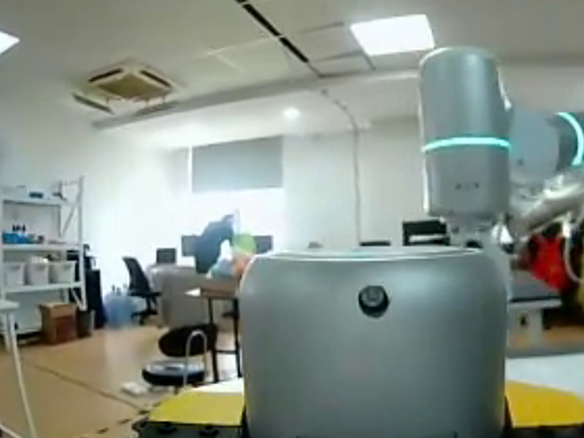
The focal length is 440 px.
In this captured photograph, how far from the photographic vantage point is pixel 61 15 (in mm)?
2712

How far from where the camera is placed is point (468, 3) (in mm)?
2677

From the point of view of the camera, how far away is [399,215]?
5061 mm

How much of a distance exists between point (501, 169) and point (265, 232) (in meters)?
5.250

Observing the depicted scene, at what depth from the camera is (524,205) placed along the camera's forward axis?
5.329ft

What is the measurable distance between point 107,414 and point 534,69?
4.381m

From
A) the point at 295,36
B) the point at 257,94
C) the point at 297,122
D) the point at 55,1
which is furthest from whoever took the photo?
the point at 297,122

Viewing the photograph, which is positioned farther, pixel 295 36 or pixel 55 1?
pixel 295 36

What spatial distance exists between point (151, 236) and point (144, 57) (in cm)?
306.6

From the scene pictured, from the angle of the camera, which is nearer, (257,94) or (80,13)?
(80,13)

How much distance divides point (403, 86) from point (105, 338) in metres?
4.032

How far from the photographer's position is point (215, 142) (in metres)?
5.930

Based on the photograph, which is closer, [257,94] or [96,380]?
[96,380]

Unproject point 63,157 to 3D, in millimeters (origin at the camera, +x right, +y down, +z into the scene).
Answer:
(-2836, -689, 4872)

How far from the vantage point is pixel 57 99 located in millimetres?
4433

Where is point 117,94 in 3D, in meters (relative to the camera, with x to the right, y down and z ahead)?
(-1.929, -1.280, 4.392)

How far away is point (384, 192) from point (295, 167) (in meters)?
1.177

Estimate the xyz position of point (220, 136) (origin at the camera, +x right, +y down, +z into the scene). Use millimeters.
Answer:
(-980, -1075, 5786)

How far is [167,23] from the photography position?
3041 mm

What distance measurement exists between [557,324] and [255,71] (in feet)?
12.614

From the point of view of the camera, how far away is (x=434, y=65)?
446 millimetres

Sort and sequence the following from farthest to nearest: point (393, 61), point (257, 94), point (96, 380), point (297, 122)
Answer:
point (297, 122) → point (257, 94) → point (393, 61) → point (96, 380)

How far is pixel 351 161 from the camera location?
5.280 meters
